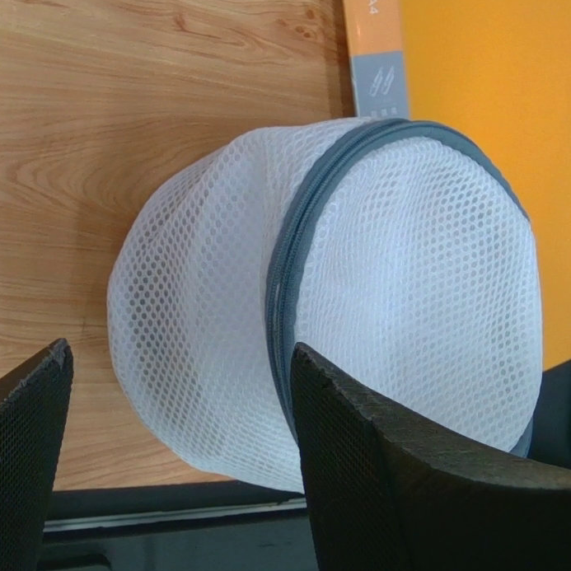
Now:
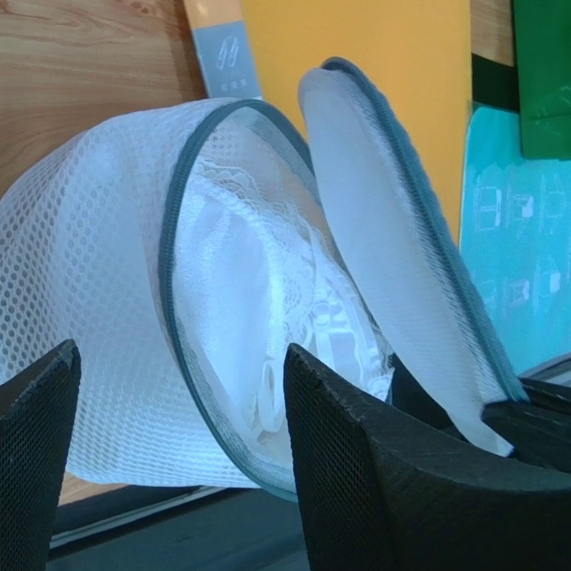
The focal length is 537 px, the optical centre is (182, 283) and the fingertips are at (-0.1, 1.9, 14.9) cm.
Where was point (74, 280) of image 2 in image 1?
[207, 273]
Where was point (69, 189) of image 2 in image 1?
[212, 192]
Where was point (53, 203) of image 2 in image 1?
[196, 203]
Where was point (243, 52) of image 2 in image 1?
[398, 81]
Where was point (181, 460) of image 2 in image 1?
[282, 459]
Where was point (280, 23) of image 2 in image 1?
[440, 55]
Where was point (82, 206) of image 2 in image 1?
[222, 208]
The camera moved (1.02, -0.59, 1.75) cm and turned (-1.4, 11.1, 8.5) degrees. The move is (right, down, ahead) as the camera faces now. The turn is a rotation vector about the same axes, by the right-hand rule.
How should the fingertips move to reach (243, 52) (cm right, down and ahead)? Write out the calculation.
Match in image 1: (398, 81)
Lens distortion: small, but the shift is too small to rely on once the turn is undone
Depth ~ 29.9 cm
Right of the camera = (x - centre x) * depth / focal length = (243 - 182) * 29.9 / 537 = 3.4 cm
Down from the camera = (y - centre y) * depth / focal length = (52 - 283) * 29.9 / 537 = -12.9 cm
From the fingertips = (right, down, depth) - fingertips = (3.4, -12.9, 29.9) - (-0.1, 1.9, 14.9) = (3.5, -14.8, 15.0) cm
Is that point where the fingertips would close? no
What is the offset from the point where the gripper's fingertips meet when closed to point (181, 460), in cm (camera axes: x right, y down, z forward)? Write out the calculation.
Match in image 1: (282, 459)
Lens distortion: small
Corrected for the turn = (282, 459) rotated by (1.4, -11.1, -8.5) degrees = (200, 432)
Disparity in y = 432 - 460 = -28 px
Pixels from centre = 432 - 283 = 149 px
Depth = (focal length * move down - pixels from centre * move ahead) / disparity = (537 * (-0.59) - 149 * 1.75) / (-28) = (-316.83 - 260.75) / (-28) = -577.58 / (-28) = 20.6 cm
Right of the camera = (x - centre x) * depth / focal length = (181 - 182) * 20.6 / 537 = 0.0 cm
Down from the camera = (y - centre y) * depth / focal length = (460 - 283) * 20.6 / 537 = 6.8 cm
From the fingertips = (right, down, depth) - fingertips = (0.0, 6.8, 20.6) - (-0.1, 1.9, 14.9) = (0.1, 4.9, 5.7) cm
Is that point where the fingertips would close? no
